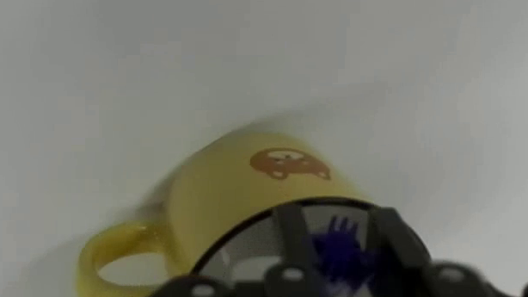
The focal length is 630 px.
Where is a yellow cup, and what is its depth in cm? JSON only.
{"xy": [254, 170], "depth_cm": 23.6}
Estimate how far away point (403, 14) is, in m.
0.273
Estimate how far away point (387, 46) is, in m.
0.277
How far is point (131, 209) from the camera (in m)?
0.283
